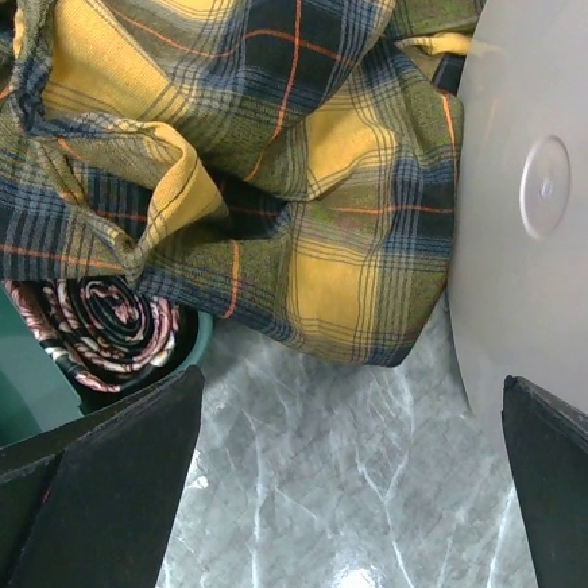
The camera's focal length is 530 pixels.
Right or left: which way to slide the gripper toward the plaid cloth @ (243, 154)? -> left
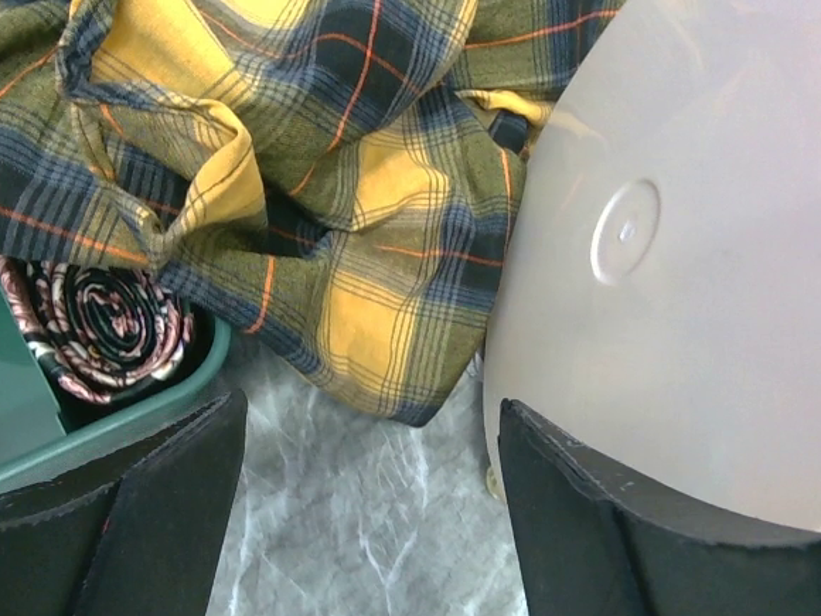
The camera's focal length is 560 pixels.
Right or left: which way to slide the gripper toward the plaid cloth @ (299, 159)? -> left
